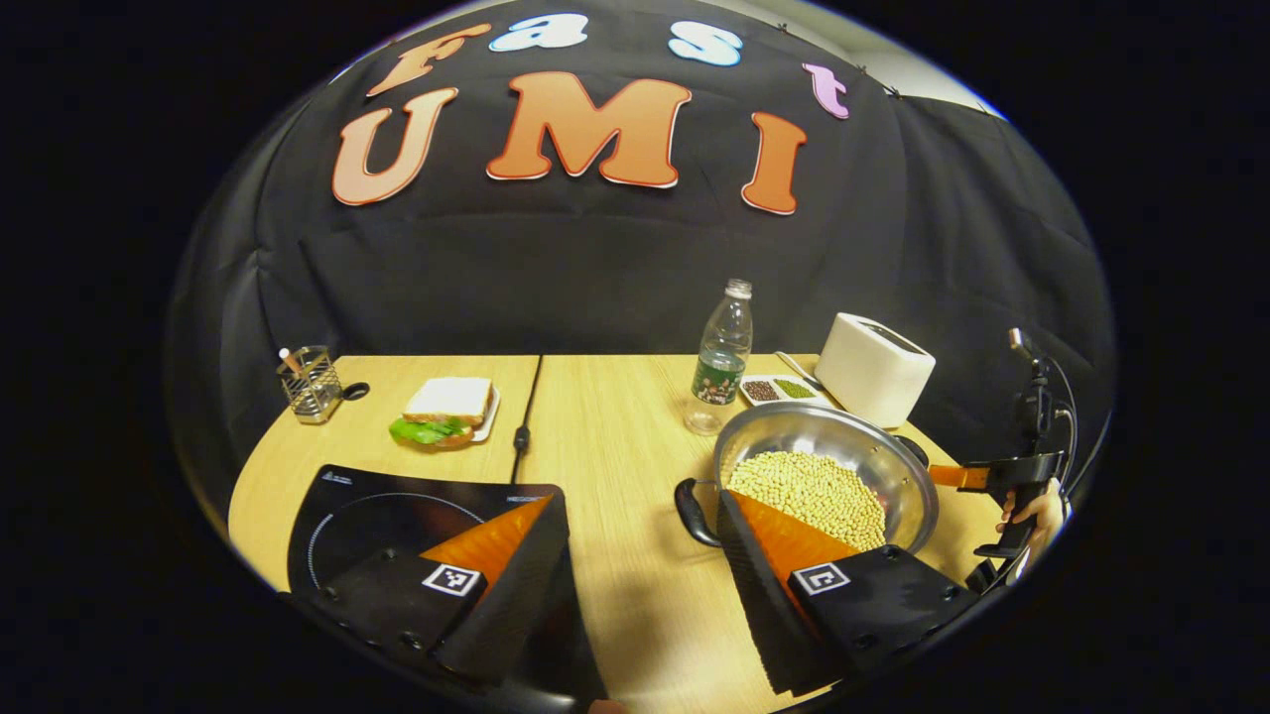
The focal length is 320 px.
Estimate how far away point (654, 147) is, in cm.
43.7
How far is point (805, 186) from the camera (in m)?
0.520
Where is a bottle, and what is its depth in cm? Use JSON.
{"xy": [729, 328], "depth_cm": 35.7}
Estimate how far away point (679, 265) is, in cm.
55.8
